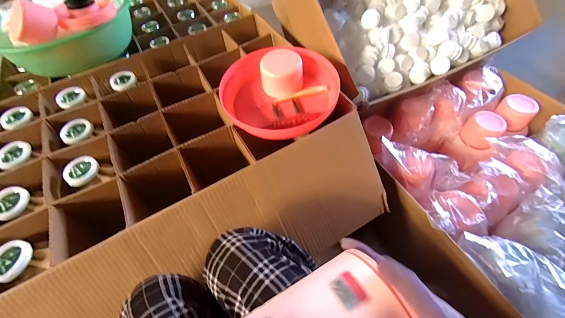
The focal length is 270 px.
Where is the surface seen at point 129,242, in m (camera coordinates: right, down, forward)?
(-0.238, 0.130, 0.425)

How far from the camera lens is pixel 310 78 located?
23.51 inches

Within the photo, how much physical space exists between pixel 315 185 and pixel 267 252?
0.587ft

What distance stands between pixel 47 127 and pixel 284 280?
1.919ft

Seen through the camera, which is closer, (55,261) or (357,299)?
(357,299)

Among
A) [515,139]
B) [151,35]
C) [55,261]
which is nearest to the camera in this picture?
[55,261]

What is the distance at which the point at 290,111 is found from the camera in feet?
1.793

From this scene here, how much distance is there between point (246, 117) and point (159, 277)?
0.313 meters

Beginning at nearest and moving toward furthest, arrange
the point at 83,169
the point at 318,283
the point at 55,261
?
the point at 318,283
the point at 55,261
the point at 83,169

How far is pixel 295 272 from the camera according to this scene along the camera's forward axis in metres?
0.368

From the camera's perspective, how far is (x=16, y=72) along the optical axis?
744 mm

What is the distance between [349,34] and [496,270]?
59.6 cm

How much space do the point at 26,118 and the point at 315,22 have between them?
2.234ft

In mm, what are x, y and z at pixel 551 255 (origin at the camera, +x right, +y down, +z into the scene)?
(506, 181, 516)

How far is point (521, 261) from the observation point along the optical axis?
0.490 meters

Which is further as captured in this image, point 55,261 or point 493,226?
point 493,226

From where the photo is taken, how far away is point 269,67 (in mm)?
536

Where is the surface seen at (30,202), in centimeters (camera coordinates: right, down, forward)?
(-44.8, 7.6, 48.7)

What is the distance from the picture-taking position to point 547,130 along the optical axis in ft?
2.208

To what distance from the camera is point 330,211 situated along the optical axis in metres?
0.537

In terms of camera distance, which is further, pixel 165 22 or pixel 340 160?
pixel 165 22

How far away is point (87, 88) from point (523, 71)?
178.1cm

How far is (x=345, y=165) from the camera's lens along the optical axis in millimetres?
525
